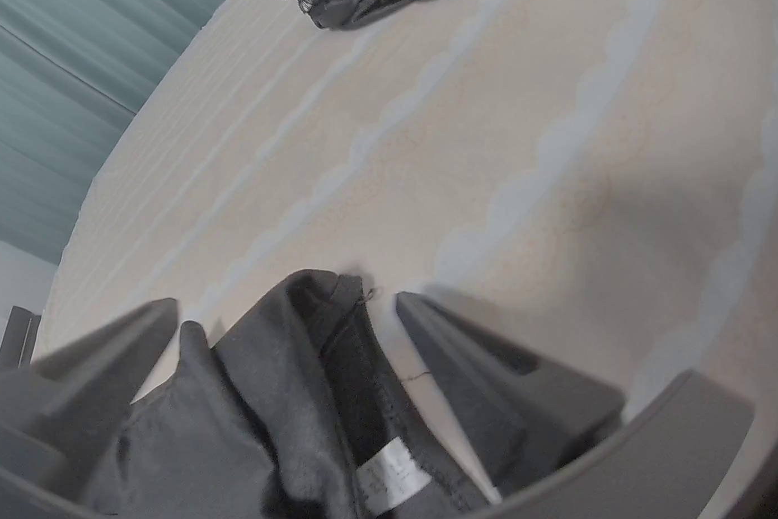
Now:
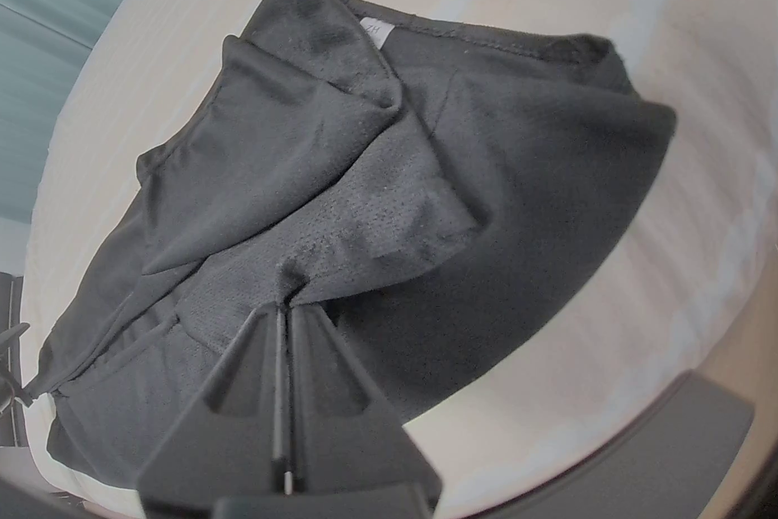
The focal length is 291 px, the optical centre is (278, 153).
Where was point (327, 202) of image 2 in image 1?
out of view
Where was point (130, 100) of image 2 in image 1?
[135, 252]
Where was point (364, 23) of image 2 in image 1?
[384, 456]
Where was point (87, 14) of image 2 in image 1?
[131, 78]
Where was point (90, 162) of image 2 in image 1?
[96, 287]
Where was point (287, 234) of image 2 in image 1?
out of view
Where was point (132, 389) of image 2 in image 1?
out of view
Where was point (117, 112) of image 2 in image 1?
[124, 252]
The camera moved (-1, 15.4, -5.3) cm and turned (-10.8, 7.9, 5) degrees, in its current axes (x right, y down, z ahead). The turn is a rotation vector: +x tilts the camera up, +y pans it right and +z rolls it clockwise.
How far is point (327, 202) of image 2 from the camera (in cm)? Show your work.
Same point in image 1: out of view, so can't triangulate
Depth ≈ 10.3 cm
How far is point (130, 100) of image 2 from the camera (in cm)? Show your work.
Same point in image 1: (135, 252)
Lens distortion: too large to triangulate
Depth ≈ 37.9 cm
